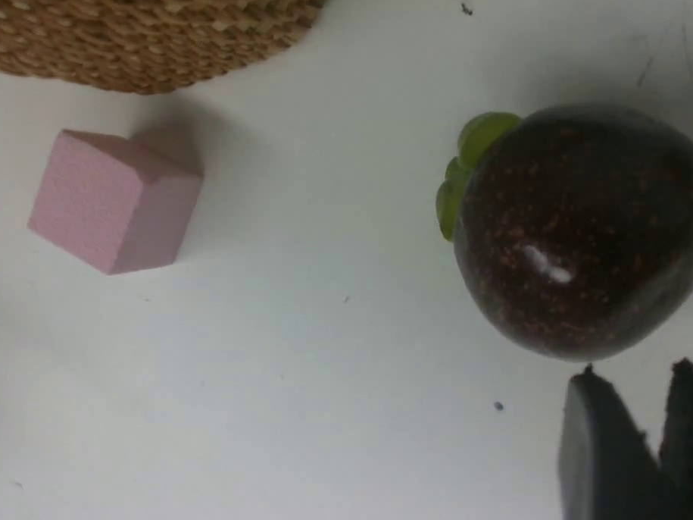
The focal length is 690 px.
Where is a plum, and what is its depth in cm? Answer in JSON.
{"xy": [578, 200], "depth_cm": 14.8}
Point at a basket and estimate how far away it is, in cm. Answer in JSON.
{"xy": [137, 33], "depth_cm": 17.8}
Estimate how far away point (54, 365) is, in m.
0.277
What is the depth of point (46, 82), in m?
0.268
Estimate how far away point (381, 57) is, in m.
0.225
